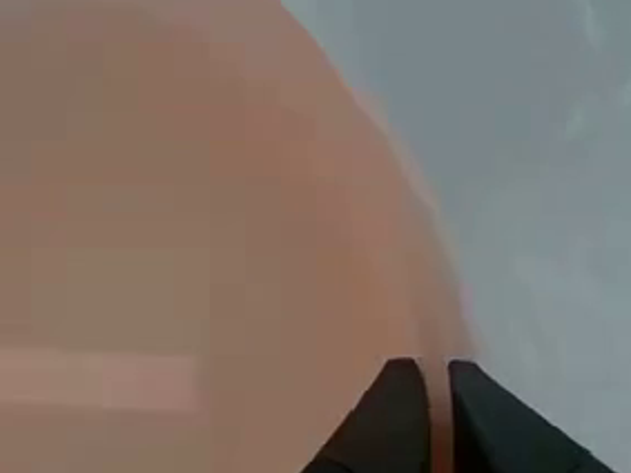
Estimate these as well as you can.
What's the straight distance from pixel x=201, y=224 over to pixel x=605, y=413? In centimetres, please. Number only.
12.8
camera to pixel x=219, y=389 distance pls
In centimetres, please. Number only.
14.6
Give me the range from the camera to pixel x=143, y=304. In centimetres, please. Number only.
15.0
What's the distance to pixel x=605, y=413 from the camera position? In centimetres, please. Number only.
20.1
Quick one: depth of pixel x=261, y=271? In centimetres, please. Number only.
14.9
